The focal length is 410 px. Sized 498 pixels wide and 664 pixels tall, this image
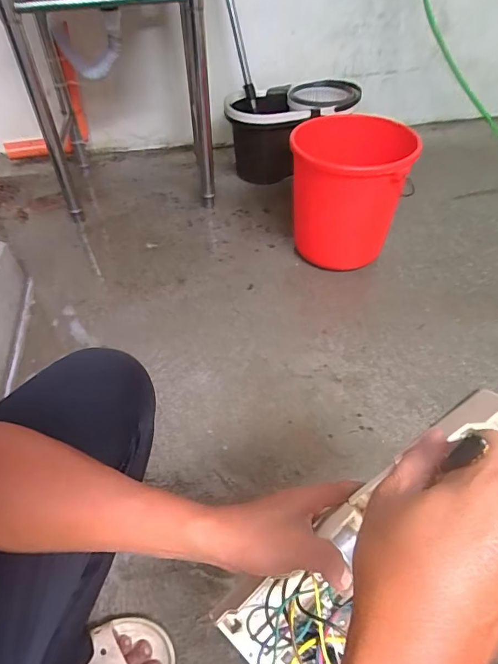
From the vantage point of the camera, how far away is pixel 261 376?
872 millimetres

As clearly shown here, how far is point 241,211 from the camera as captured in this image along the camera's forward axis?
136.0 cm

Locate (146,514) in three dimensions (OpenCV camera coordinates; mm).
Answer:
(-87, 154, 347)

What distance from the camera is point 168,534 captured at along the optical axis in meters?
0.344

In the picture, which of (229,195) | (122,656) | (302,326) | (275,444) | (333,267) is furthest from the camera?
(229,195)

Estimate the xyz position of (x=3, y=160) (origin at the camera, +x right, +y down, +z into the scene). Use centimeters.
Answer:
(-98.2, -68.6, 164.6)

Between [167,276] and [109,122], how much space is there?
3.353ft

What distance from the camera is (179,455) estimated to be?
0.757 m

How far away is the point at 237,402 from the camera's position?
0.831m

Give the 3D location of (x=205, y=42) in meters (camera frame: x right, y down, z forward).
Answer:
(-0.133, -0.882, 1.260)

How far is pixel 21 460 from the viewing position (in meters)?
0.342

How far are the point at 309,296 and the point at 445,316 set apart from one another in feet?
1.086

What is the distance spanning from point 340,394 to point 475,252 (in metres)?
0.697

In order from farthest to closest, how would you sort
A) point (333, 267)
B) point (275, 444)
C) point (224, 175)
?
point (224, 175)
point (333, 267)
point (275, 444)

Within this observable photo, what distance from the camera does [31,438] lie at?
36.4 centimetres

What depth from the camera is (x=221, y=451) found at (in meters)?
0.758

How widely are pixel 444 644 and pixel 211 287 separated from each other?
95.9 cm

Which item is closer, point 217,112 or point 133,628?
point 133,628

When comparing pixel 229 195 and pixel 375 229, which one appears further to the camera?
pixel 229 195

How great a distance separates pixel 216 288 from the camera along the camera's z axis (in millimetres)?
1083

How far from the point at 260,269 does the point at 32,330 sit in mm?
594

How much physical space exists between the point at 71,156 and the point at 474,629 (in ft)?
5.799

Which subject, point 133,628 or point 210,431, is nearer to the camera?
point 133,628
